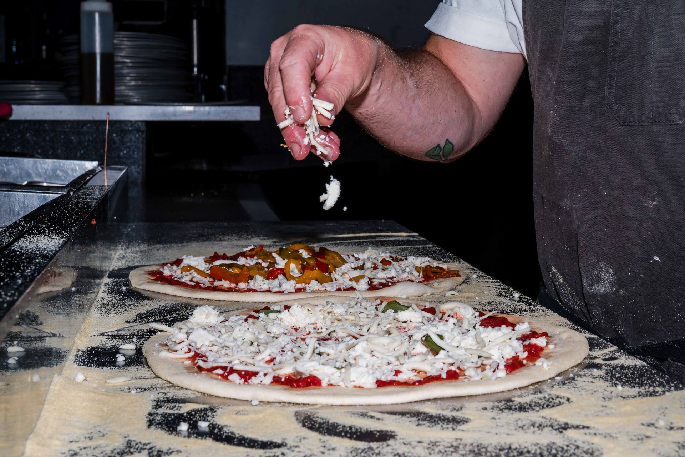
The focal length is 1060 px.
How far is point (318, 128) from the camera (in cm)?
80.1
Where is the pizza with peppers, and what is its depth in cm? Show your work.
Pixel: (359, 351)
Edges: (143, 351), (585, 351)
Apparent span = 585 - 143 = 442 px
Real span: about 33.1 cm
Depth = focal length * real span / apparent span = 1060 * 33.1 / 442 = 79.4 cm
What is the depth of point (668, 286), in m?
0.88
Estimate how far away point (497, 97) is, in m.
1.08
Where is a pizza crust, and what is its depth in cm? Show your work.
Pixel: (516, 380)
Edges: (160, 376), (588, 352)
Apparent span = sqrt((588 - 160)^2 + (376 - 352)^2) = 429 px
Real span: about 30.0 cm
Depth = focal length * real span / apparent span = 1060 * 30.0 / 429 = 74.1 cm
